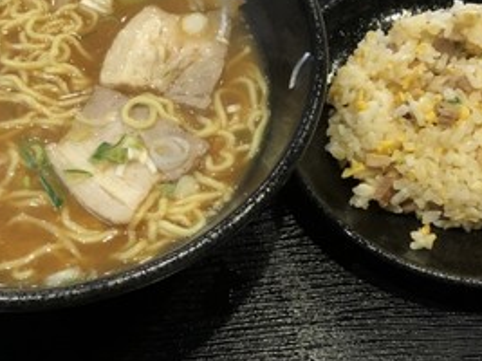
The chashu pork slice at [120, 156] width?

5.1 cm

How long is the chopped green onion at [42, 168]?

2.9 cm

